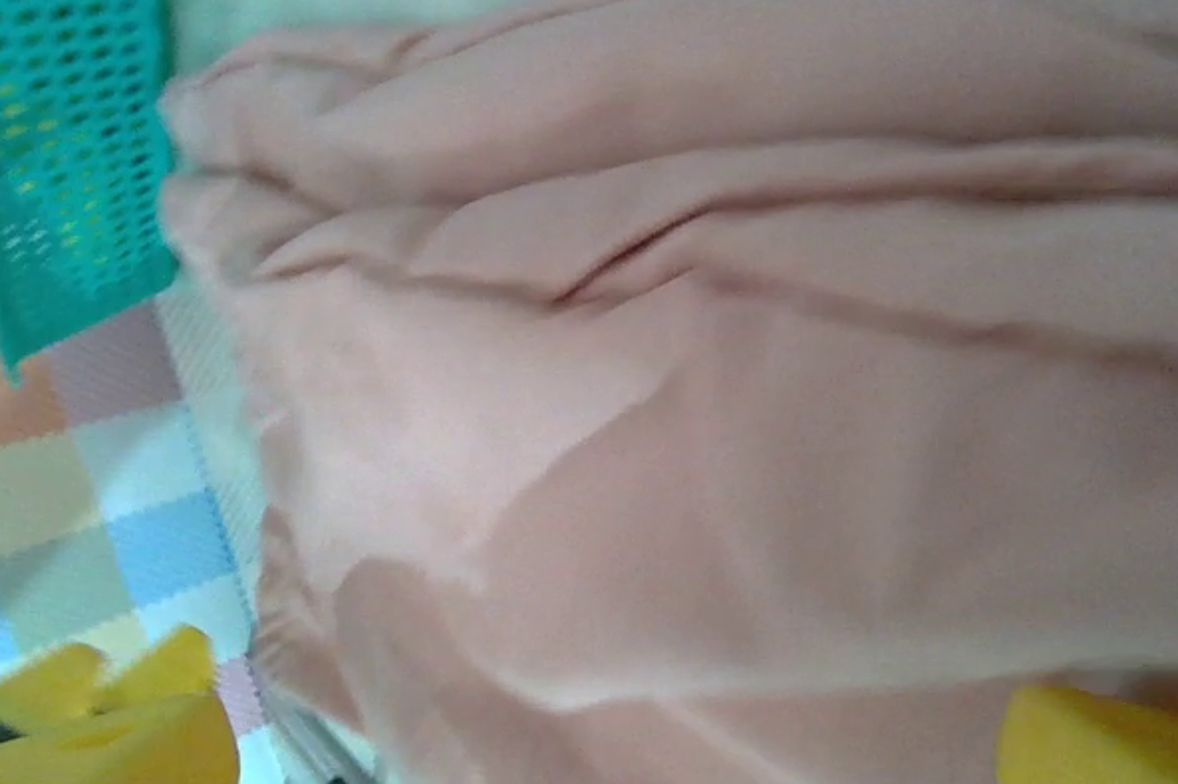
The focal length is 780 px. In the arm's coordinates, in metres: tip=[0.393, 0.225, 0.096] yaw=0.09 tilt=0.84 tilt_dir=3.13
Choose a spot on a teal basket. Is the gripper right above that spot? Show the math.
Teal basket: pixel (74, 157)
Where the gripper would land: (935, 517)
Gap right in the image ≈ -0.412 m
Gap up in the image ≈ 0.059 m
Image right, in the arm's axes = (cos(yaw), sin(yaw)) = (cos(0.09), sin(0.09)) = (0.996, 0.090)
Image up, in the arm's axes = (-sin(yaw), cos(yaw)) = (-0.090, 0.996)
Move = gap right · image right + gap up · image up = -0.412 · (0.996, 0.090) + 0.059 · (-0.090, 0.996) = (-0.416, 0.022) m
New position = tip + move = (0.393, 0.225) + (-0.416, 0.022) = (-0.023, 0.247) m
Distance to move = √((-0.416)² + 0.022²) = 0.417 m
Lined up (within 0.02 m)? 0.417 ≥ 0.02, so no
